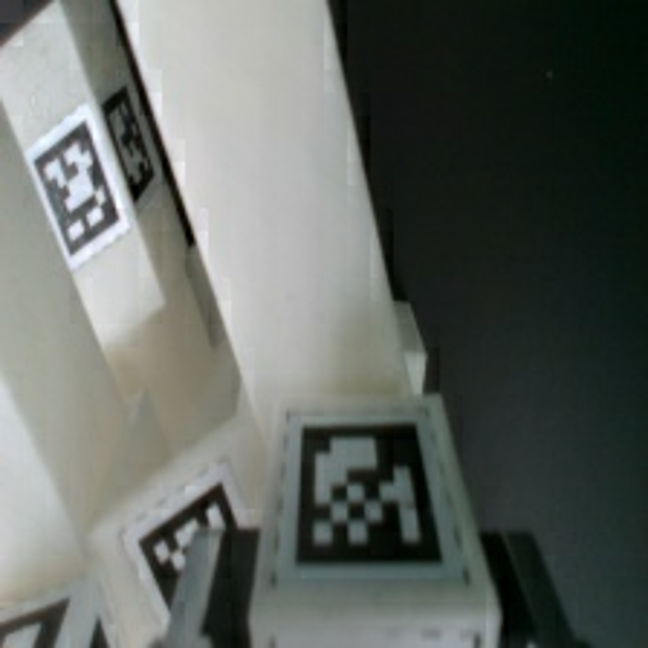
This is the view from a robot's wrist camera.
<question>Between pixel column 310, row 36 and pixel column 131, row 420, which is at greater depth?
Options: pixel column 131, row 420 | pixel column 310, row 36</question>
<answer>pixel column 131, row 420</answer>
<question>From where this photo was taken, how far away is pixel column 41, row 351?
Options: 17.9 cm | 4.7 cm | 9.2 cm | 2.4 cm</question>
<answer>9.2 cm</answer>
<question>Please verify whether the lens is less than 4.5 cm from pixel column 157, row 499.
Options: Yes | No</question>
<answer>No</answer>
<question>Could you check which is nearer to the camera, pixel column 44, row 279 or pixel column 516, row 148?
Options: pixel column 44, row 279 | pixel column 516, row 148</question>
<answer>pixel column 44, row 279</answer>
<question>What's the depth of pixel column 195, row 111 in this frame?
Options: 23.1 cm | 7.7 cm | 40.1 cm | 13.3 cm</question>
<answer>7.7 cm</answer>
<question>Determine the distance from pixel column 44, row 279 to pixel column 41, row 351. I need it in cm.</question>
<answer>1.0 cm</answer>
